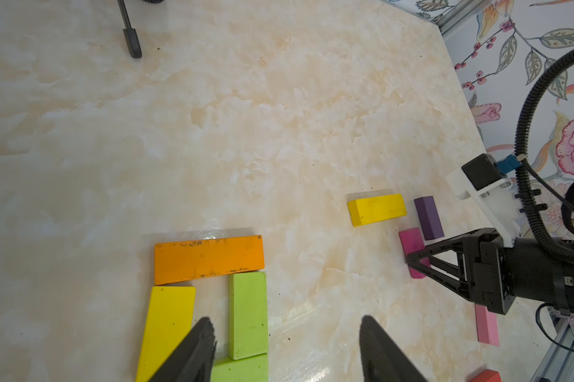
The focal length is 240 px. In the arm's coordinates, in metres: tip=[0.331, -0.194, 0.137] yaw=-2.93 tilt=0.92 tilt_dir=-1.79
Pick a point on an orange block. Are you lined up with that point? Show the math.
Orange block: pixel (207, 259)
Going straight down, the gripper lands at: (214, 307)
Error right in the picture ≈ -0.012 m
Error up in the picture ≈ 0.034 m
Picture right, in the arm's axes = (cos(yaw), sin(yaw)) = (cos(-2.93), sin(-2.93)) = (-0.978, -0.210)
Picture up, in the arm's axes = (-sin(yaw), cos(yaw)) = (0.210, -0.978)
Move = error right · picture right + error up · picture up = -0.012 · (-0.978, -0.210) + 0.034 · (0.210, -0.978) = (0.019, -0.031) m
New position = tip + move = (0.331, -0.194) + (0.019, -0.031) = (0.350, -0.225) m
Distance to move = √(0.019² + (-0.031)²) = 0.036 m
Lined up (within 0.02 m)? 0.036 ≥ 0.02, so no
